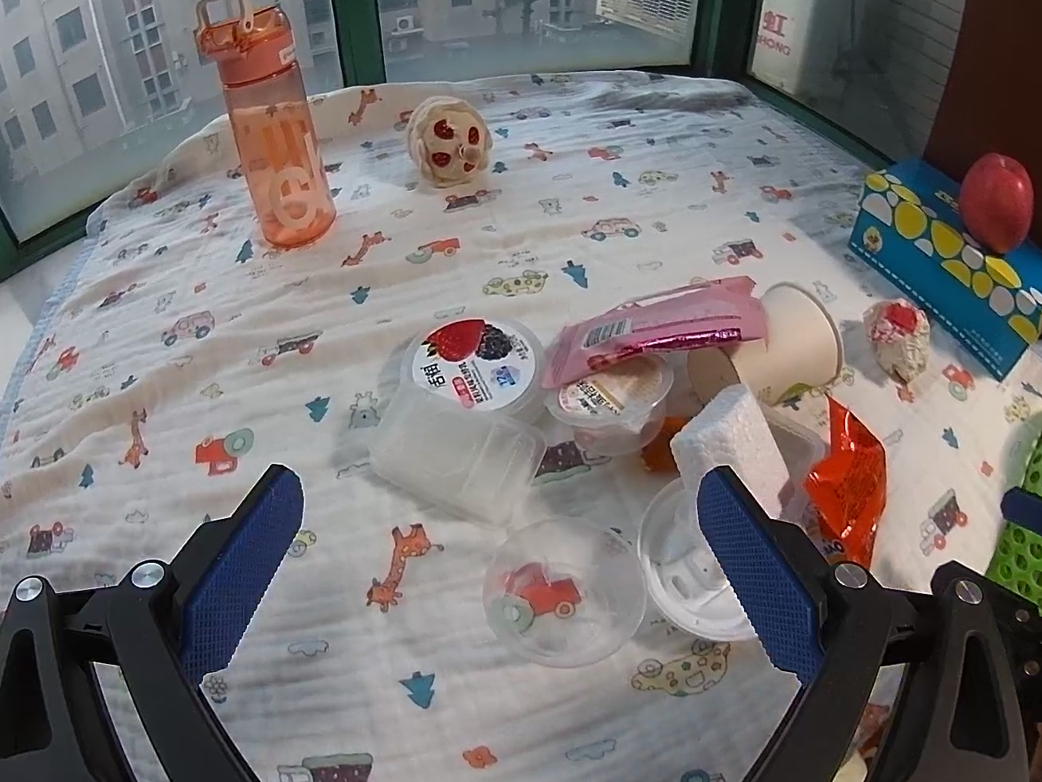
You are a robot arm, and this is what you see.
[request] Which is it in the photo: is the white foam block at pixel (729, 434) up or down from the orange bottle?
[reply] Down
[request] Is the white lid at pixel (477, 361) too wide to fit in a gripper that opens to 200 mm? Return a boolean.
[reply] False
[request] Ignoring left and right, is the white foam block at pixel (729, 434) up or down from the pink wrapper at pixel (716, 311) in the picture?
[reply] Down
[request] As the image shows it, is the pink wrapper left or right of the white lid?
[reply] Right
